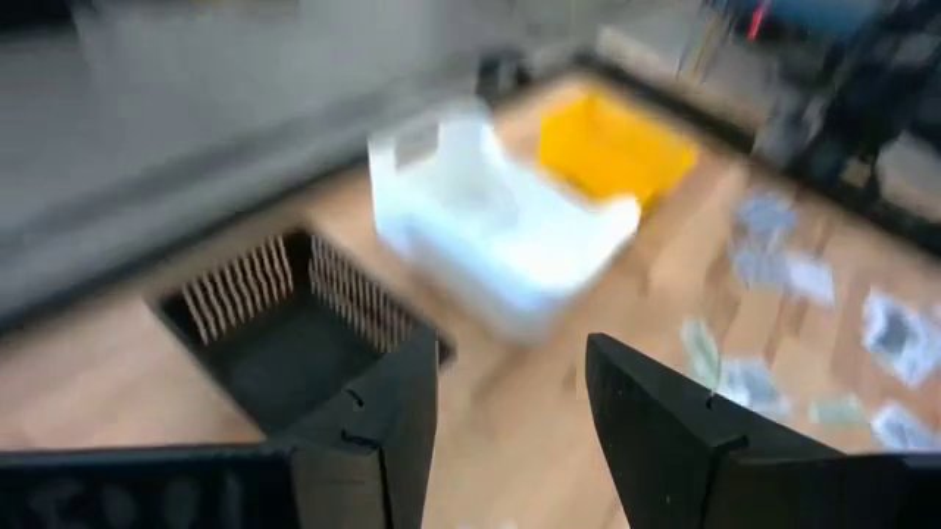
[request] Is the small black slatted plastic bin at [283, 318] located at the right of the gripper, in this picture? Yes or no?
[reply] no
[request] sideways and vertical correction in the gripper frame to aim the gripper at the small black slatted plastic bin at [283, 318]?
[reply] left: 138 mm / down: 83 mm
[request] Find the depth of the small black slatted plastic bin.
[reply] 316 mm
